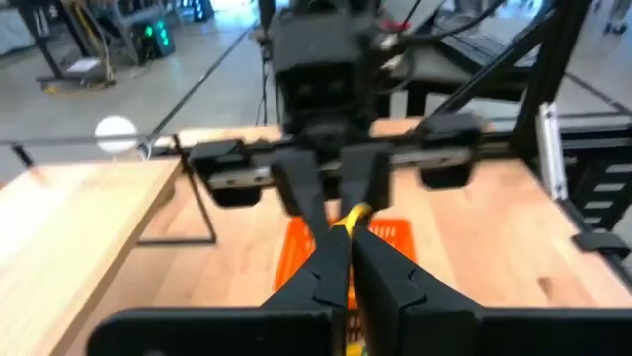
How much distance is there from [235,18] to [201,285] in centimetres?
551.7

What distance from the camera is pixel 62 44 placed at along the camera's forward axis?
4136 mm

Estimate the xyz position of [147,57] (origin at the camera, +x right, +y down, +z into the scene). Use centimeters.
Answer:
(-225.1, -162.2, 417.3)

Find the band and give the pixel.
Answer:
[353, 215]

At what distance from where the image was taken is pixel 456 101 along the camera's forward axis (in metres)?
0.524

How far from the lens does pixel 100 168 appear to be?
385 millimetres

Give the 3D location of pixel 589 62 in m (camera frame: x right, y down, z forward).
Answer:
(2.579, -1.129, 3.019)

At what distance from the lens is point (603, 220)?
0.636 meters

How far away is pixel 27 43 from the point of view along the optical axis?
4.412 meters

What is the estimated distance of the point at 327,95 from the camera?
0.633 ft

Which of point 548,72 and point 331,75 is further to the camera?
point 548,72

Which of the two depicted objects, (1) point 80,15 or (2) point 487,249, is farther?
(1) point 80,15

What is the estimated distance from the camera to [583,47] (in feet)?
10.962

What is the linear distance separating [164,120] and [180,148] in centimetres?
271.8

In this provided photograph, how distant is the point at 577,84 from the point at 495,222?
304.5cm

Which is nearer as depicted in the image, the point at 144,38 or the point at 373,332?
the point at 373,332

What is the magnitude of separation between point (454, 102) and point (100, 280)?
1.723 ft

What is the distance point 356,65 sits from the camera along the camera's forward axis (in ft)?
0.563
